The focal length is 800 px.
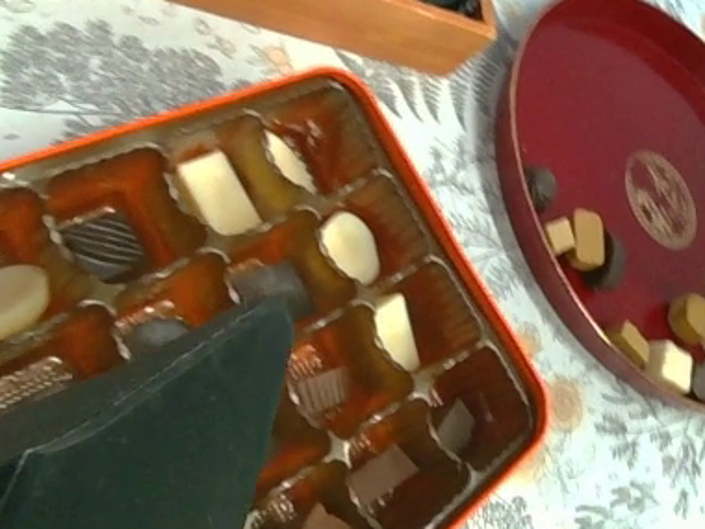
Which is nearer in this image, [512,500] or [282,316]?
[282,316]

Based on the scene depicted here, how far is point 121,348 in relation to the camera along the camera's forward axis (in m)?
0.28

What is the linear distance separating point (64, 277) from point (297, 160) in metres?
0.11

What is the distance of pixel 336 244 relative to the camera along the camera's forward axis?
1.122ft

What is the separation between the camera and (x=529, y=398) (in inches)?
13.35

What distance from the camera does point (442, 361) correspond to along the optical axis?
35.0 centimetres

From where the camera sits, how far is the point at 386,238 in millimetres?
352

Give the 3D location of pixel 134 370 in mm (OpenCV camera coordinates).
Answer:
(-27, 13, 112)

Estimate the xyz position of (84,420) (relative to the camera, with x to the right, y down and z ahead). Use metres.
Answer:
(-0.028, 0.017, 0.095)

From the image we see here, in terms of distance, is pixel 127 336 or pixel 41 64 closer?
pixel 127 336

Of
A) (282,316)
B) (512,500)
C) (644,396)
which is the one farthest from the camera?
(644,396)

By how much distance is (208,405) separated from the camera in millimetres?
119

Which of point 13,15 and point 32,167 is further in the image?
point 13,15

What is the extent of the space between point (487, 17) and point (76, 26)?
0.646 feet

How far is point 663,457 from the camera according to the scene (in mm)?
441

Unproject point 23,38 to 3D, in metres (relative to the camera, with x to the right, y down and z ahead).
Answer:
(-0.127, -0.090, 0.343)

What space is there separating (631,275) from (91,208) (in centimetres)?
30.9

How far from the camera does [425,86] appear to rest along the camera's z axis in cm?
44.4

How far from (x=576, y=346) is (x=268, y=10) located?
239 mm

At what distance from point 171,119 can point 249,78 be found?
101mm

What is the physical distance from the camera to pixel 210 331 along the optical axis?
0.13 m

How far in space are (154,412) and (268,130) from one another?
247 millimetres

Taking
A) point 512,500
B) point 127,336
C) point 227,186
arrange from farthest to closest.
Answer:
point 512,500, point 227,186, point 127,336
